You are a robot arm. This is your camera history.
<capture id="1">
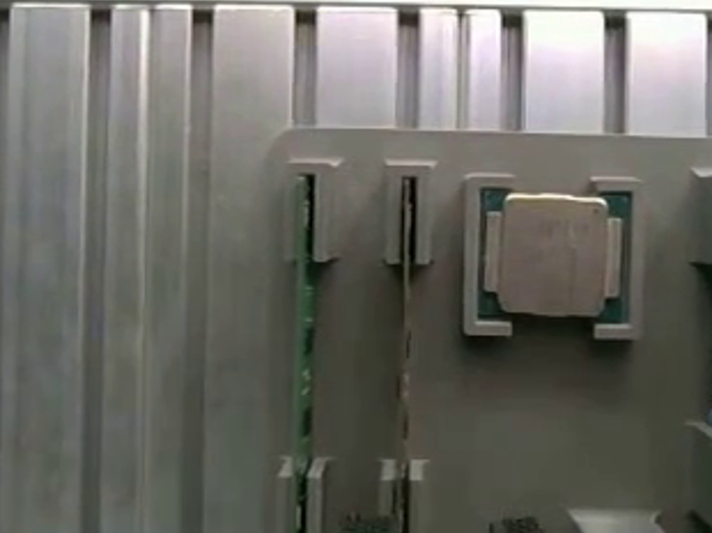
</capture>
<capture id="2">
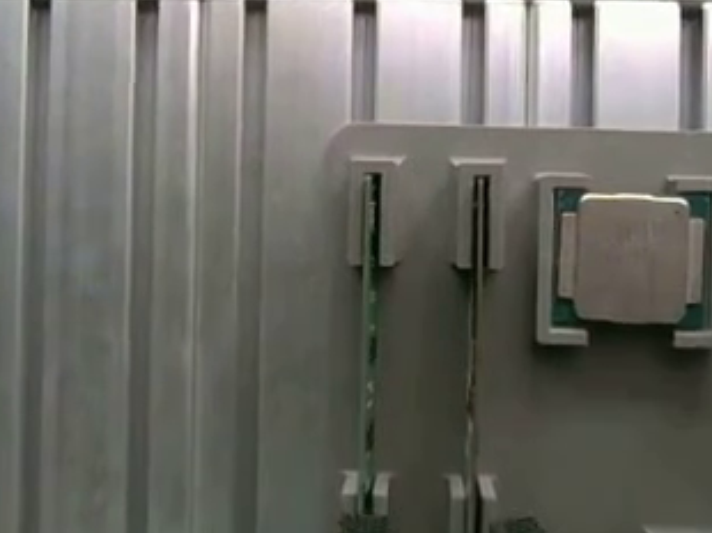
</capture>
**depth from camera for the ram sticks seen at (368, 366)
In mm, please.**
Approx. 307 mm.

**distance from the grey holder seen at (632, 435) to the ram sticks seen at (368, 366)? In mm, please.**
Approx. 98 mm.

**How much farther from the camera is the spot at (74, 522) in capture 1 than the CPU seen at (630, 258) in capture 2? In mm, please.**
56 mm.

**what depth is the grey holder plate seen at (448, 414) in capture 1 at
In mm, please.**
Approx. 342 mm.

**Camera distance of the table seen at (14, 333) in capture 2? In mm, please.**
Approx. 337 mm.

